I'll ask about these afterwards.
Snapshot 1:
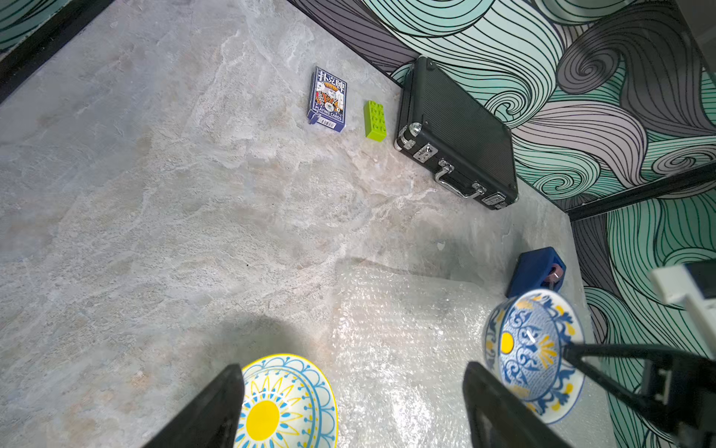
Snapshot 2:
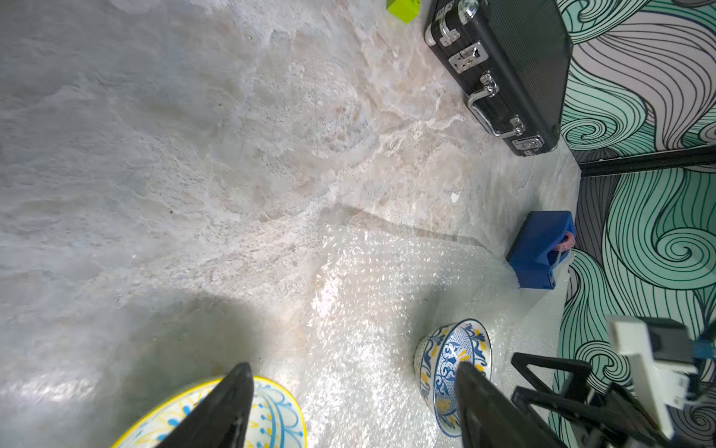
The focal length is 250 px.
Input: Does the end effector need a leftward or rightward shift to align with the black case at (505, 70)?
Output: right
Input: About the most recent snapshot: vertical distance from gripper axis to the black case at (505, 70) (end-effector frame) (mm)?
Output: up: 111 mm
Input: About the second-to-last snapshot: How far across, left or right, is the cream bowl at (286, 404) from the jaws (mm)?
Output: left: 69 mm
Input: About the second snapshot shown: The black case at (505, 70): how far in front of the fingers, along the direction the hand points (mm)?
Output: 303 mm
